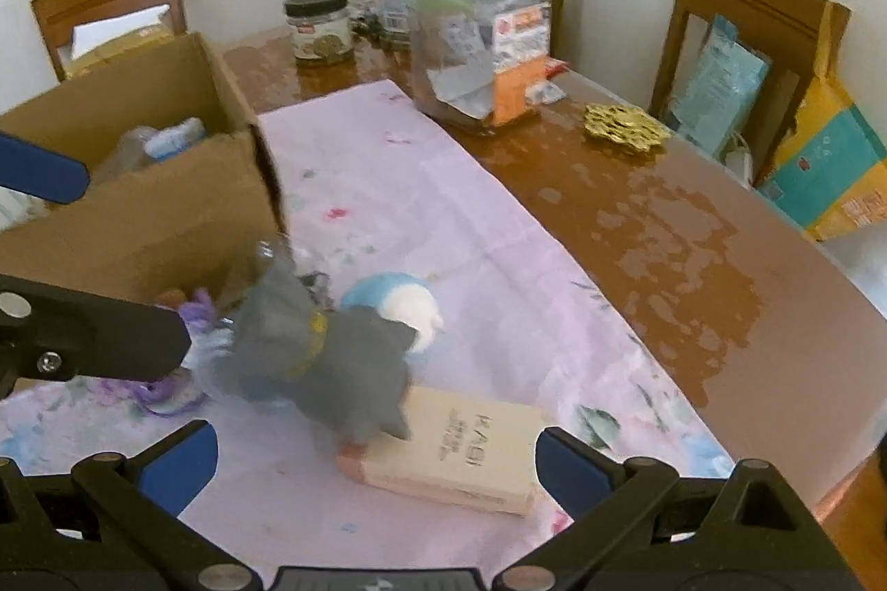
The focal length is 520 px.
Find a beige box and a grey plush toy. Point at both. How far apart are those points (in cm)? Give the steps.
Beige box: at (458, 458), depth ~ 19.0 cm
Grey plush toy: at (327, 369), depth ~ 17.7 cm
Offset across the image ~ 6.1 cm
Depth offset = 19.0 - 17.7 = 1.3 cm
Straight-line distance = sqrt(offset across the image**2 + depth offset**2) = sqrt(6.1**2 + 1.3**2) = 6.2 cm
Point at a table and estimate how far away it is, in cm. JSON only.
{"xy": [672, 237], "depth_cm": 29.4}
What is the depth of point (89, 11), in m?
0.955
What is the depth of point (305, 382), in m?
0.179
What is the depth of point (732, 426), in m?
0.204
